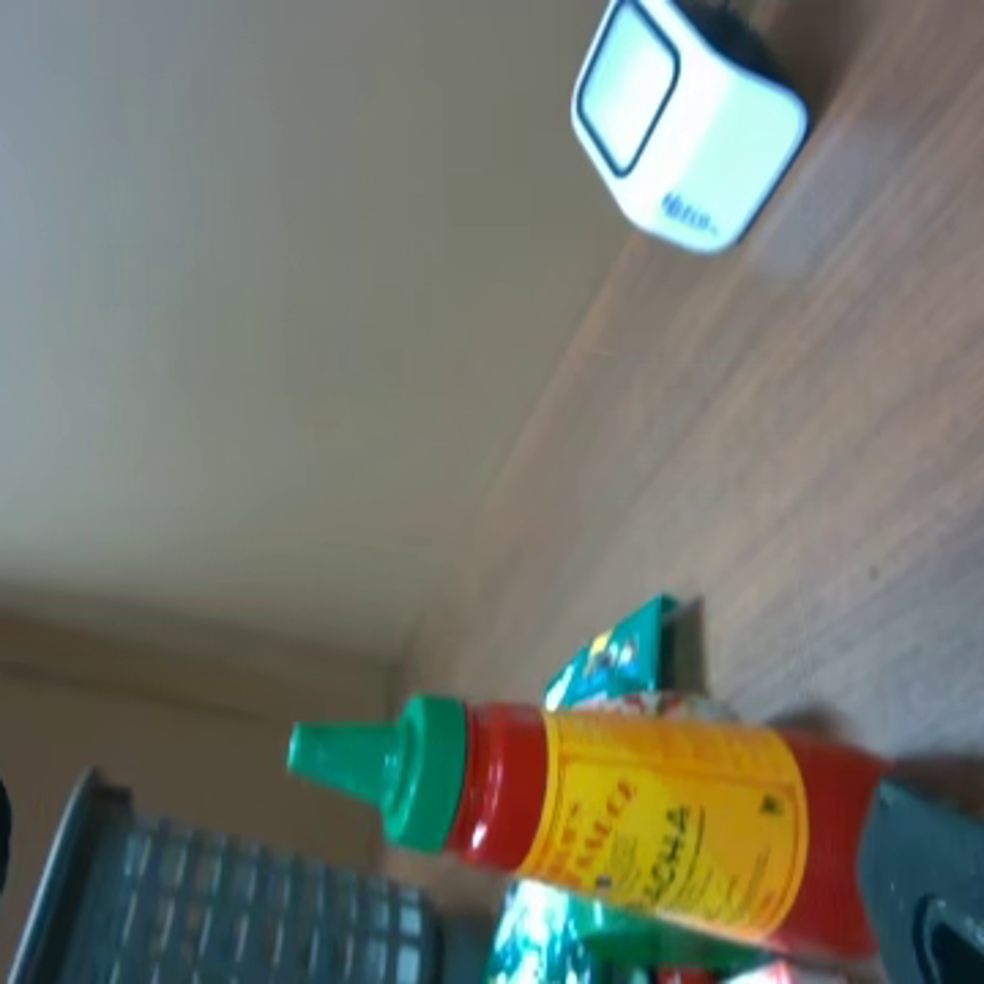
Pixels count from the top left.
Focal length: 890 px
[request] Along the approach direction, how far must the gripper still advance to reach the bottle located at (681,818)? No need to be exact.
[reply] The bottle located at (681,818): 10 cm.
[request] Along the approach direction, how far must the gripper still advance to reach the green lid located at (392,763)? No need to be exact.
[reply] The green lid located at (392,763): 11 cm.
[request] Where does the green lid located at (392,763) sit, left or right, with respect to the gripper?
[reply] For the green lid located at (392,763), it's left.
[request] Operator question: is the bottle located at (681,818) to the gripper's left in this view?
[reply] Nope
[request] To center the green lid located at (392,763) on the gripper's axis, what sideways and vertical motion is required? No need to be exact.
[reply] Move 1 cm to the left and 9 cm down.
